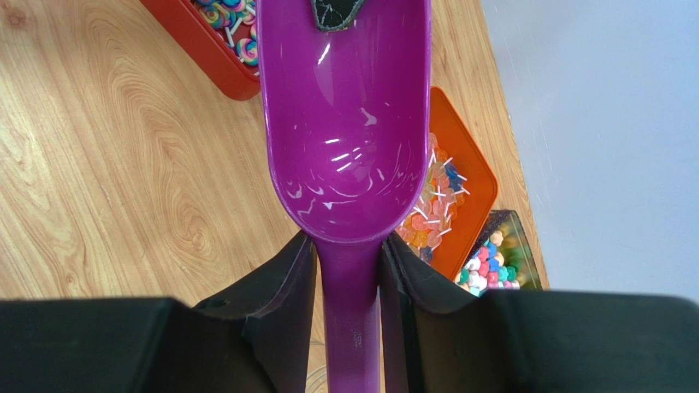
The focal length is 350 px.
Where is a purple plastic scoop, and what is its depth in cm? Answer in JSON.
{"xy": [345, 78], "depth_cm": 12.8}
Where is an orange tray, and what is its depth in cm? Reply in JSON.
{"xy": [455, 140], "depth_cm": 46.5}
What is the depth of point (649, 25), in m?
0.43
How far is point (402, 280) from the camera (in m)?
0.09
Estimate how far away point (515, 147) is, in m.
0.61
